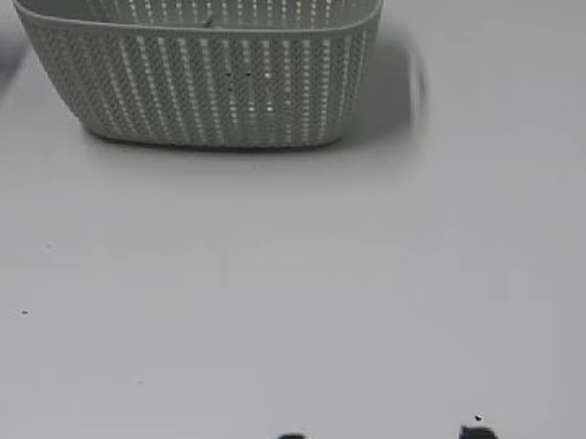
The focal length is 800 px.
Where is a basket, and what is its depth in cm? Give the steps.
Location: (206, 51)
Endpoints: (39, 58), (368, 58)
Apparent size = 368 - 39 = 329 px
True size: about 18.0 cm
Distance from the camera = focal length * true size / apparent size = 800 * 18.0 / 329 = 43.8 cm
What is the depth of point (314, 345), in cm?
40.6
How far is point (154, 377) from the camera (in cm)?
39.0
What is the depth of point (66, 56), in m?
0.435
